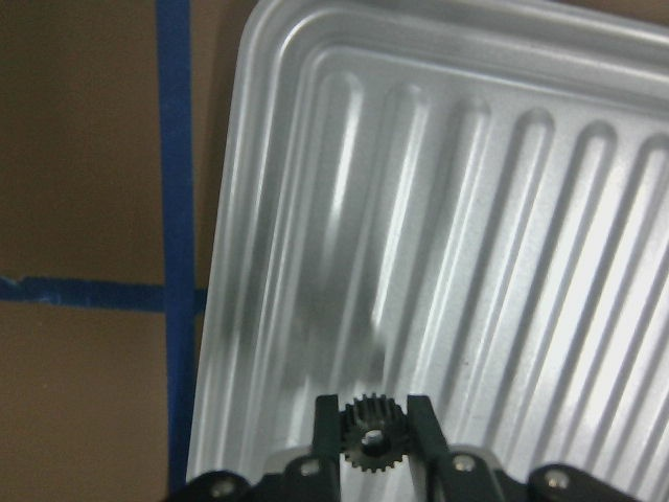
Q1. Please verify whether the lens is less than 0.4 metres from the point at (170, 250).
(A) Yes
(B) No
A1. (A)

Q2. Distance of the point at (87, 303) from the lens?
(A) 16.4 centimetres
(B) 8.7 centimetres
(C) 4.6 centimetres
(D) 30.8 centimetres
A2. (A)

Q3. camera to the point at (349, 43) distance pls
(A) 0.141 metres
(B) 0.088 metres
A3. (A)

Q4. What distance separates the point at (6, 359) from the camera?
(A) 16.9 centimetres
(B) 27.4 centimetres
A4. (A)

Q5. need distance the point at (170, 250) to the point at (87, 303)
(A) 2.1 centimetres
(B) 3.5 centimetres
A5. (B)

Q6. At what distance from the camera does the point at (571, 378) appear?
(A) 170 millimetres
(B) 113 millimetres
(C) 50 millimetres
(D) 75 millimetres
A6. (A)

